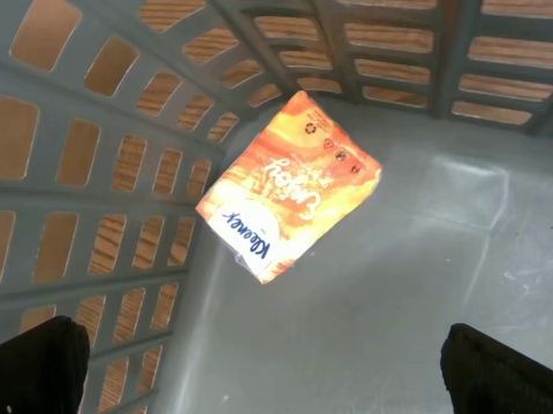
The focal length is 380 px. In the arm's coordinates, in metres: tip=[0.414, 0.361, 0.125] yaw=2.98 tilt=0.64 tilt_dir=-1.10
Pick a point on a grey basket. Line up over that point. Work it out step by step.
Grey basket: at (43, 190)
Where the gripper would land: (340, 285)
Error right in the picture ≈ -0.074 m
Error up in the picture ≈ 0.040 m
Picture right, in the arm's axes = (cos(yaw), sin(yaw)) = (cos(2.98), sin(2.98)) = (-0.987, 0.161)
Picture up, in the arm's axes = (-sin(yaw), cos(yaw)) = (-0.161, -0.987)
Move = error right * picture right + error up * picture up = -0.074 * (-0.987, 0.161) + 0.040 * (-0.161, -0.987) = (0.067, -0.051) m
Target = tip + move = (0.414, 0.361) + (0.067, -0.051) = (0.481, 0.310) m
Length of the move = sqrt(0.067^2 + (-0.051)^2) = 0.084 m
Lined up already (within 0.02 m)? 0.084 >= 0.02, so no
